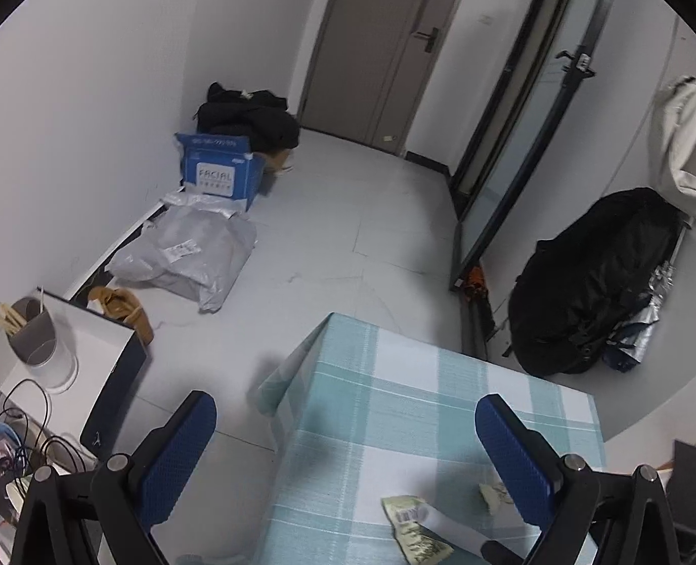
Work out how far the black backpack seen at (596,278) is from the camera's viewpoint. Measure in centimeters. 41.5
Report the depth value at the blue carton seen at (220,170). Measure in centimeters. 101.7
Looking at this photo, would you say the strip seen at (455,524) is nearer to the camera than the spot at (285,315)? yes
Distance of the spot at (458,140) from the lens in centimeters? 206.5
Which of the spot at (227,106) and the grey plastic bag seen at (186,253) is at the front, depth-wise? grey plastic bag seen at (186,253)
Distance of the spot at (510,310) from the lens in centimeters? 69.7
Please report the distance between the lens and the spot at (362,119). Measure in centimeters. 209.8
